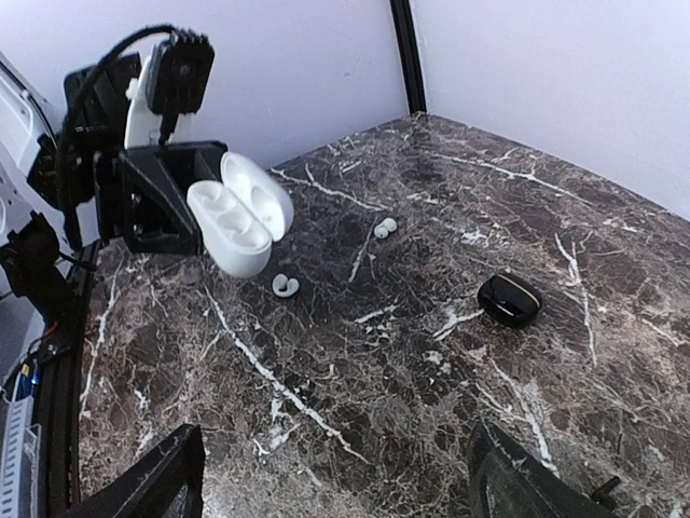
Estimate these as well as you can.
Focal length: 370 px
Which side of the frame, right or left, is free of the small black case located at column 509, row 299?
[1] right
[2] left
2
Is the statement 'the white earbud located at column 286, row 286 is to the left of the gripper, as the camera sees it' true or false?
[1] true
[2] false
1
